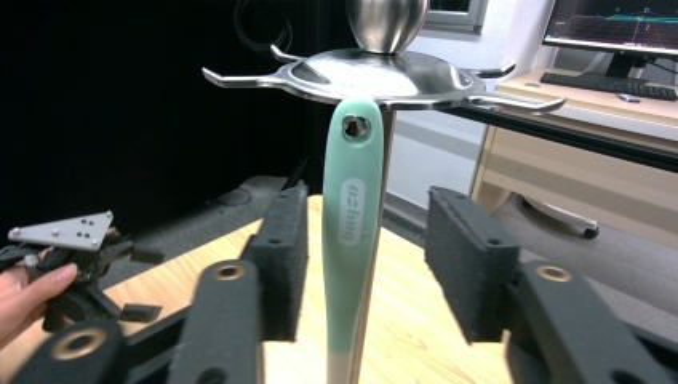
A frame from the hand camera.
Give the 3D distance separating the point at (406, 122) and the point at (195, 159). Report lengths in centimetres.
about 100.5 centimetres

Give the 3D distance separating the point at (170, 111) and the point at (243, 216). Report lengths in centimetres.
about 60.3 centimetres

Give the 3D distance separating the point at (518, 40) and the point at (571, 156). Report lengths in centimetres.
about 47.6 centimetres

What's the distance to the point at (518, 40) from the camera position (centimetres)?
about 131.0 centimetres

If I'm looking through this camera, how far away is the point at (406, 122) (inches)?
about 64.6 inches

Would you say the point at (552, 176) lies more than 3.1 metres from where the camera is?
no

